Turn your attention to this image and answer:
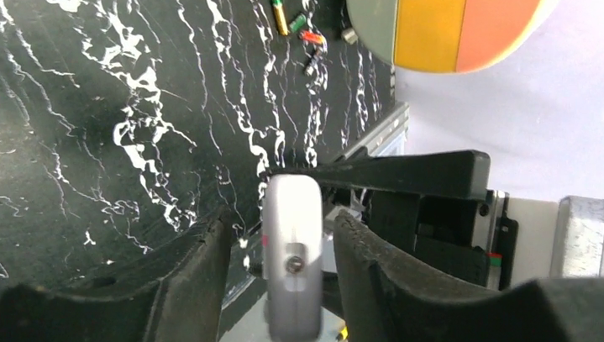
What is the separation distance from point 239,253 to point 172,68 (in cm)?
26.5

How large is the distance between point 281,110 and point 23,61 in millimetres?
293

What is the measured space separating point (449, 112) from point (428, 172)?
0.65 metres

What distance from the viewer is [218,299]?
128 millimetres

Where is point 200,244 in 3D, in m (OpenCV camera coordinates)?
(-0.028, 0.020, 0.100)

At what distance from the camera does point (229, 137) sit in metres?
0.42

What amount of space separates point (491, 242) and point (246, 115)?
0.32 m

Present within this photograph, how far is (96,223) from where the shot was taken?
0.32 m

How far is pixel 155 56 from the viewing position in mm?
318

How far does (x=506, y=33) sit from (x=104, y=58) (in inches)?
15.98

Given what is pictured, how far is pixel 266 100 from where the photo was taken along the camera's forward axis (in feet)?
1.48

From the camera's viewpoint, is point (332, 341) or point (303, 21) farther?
point (332, 341)

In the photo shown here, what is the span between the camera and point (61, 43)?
0.26 m

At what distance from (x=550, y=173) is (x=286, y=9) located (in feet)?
1.95

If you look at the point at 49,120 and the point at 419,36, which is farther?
the point at 419,36

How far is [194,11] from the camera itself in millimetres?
337

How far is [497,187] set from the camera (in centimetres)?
78.8

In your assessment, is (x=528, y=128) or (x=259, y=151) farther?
(x=528, y=128)

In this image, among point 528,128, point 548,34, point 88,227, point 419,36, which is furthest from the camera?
point 528,128

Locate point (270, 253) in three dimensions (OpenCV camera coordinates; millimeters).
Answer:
(-10, 27, 119)

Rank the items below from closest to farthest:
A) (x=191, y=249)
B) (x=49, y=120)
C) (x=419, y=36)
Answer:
(x=191, y=249) < (x=49, y=120) < (x=419, y=36)

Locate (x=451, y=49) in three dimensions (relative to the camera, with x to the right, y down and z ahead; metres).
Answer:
(0.180, -0.147, 0.441)

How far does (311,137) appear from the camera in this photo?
55.5 cm
